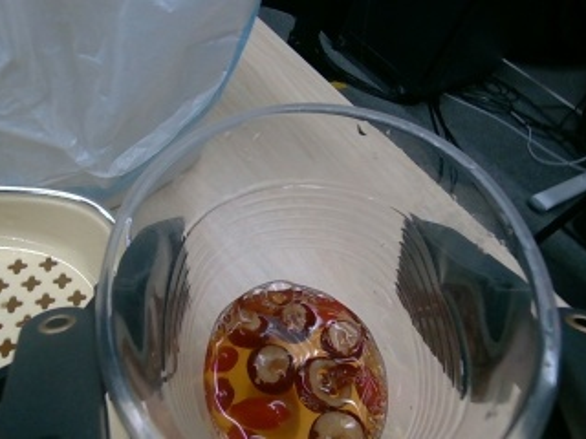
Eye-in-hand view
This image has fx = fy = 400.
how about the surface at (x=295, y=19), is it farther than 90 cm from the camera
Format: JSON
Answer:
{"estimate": true}
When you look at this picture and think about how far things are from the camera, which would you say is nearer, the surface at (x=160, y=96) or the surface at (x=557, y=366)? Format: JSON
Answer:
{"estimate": "surface at (x=557, y=366)"}
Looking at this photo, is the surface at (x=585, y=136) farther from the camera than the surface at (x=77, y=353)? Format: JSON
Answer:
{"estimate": true}
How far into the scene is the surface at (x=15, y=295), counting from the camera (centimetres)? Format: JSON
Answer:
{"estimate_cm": 15.7}
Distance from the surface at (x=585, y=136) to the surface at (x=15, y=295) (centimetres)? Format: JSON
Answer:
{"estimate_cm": 234.9}
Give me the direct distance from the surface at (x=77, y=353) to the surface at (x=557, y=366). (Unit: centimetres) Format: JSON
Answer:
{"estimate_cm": 7.4}
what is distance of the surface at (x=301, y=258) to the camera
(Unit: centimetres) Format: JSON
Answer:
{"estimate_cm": 15.8}
